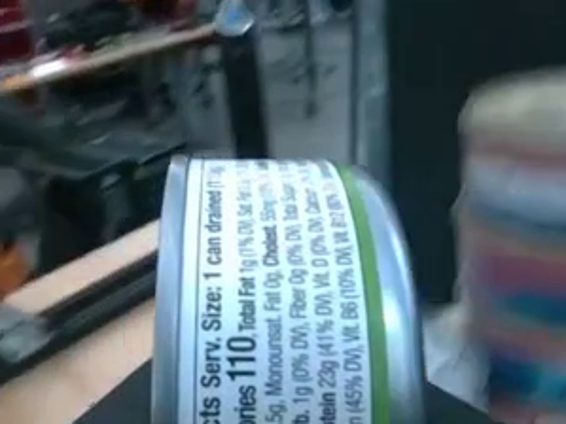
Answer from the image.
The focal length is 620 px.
> I want to know how far the tin seen at (284, 387) is from the camera.
About 0.071 meters.
> Looking at this photo, is the spot at pixel (440, 192) or the spot at pixel (286, 106) farther from where the picture was taken?
The farther one is the spot at pixel (286, 106).
> Is the spot at pixel (53, 383) farther from the camera than the spot at pixel (247, 46)?
no
> What distance is the spot at pixel (371, 264) from the camera at?
Roughly 0.082 meters from the viewpoint.
> The spot at pixel (548, 123) — depth?
I'd estimate 0.250 meters.
> Report the depth value at the spot at pixel (400, 322).
It's about 0.078 meters away.
